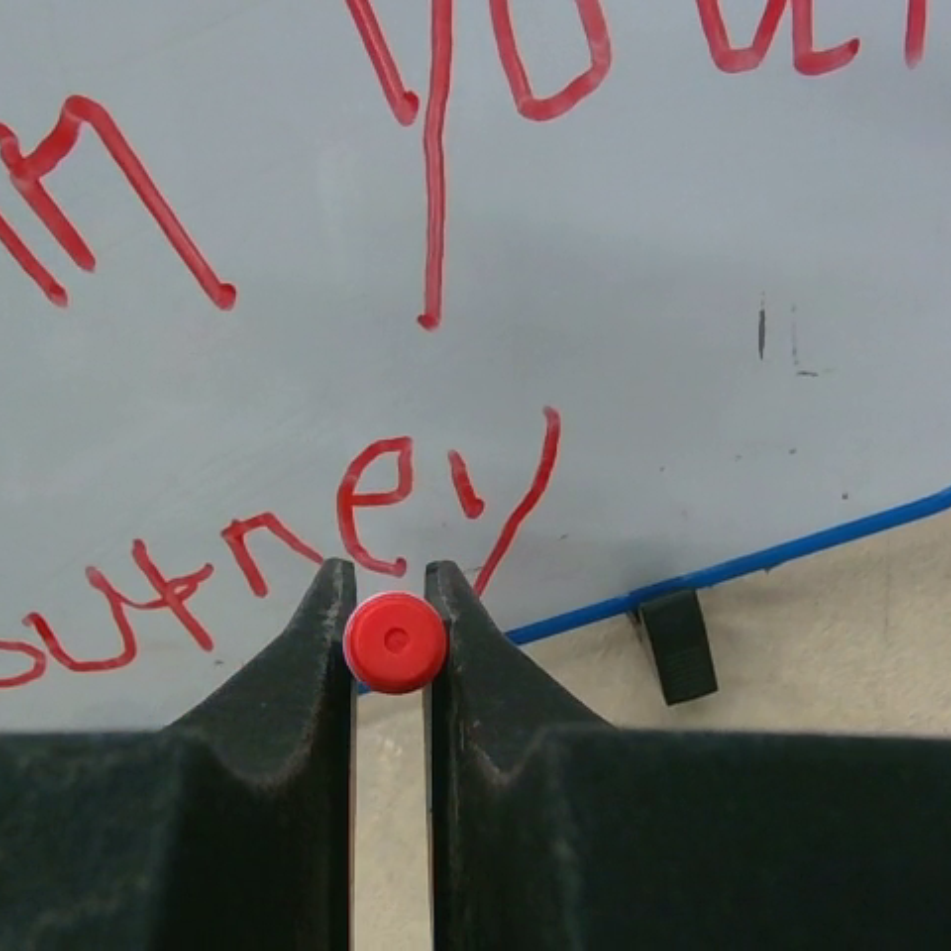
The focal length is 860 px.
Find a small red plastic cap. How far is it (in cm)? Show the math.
Pixel: (395, 629)
Edges: (343, 642), (446, 642)
Apparent span = 446 - 343 = 103 px
Real span ~ 1.1 cm
Distance from the camera = focal length * real span / apparent span = 860 * 1.1 / 103 = 9.2 cm
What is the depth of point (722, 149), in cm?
13.4
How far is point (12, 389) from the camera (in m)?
0.15
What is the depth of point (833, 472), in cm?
18.2
